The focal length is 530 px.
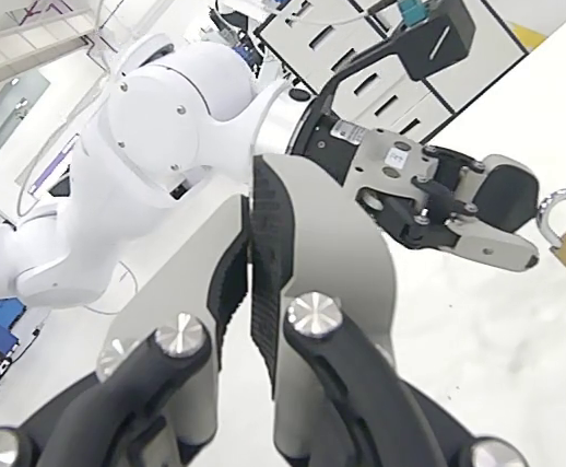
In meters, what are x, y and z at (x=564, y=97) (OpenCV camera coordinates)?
(0.270, -0.130, 0.516)

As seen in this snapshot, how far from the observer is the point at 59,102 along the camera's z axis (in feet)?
19.440

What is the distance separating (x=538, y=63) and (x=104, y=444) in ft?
2.150

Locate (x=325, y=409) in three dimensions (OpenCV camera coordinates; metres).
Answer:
(0.007, 0.028, 0.087)

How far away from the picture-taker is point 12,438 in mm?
71

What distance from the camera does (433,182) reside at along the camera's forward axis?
13.46 inches

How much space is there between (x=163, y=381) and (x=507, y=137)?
546mm

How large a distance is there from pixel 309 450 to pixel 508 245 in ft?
0.906

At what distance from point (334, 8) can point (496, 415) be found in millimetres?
2189

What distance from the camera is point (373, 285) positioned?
0.331ft

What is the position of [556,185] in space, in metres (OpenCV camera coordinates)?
(0.223, -0.040, 0.445)

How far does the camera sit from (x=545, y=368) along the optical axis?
343mm

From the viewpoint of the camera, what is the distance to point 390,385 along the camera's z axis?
8.1 centimetres

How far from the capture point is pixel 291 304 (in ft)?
0.301

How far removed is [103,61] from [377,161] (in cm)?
644.1

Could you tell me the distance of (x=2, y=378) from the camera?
16.700 feet

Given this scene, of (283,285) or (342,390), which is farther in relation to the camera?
(283,285)

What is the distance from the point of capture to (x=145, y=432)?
0.254 ft

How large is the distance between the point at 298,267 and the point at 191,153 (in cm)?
29.0
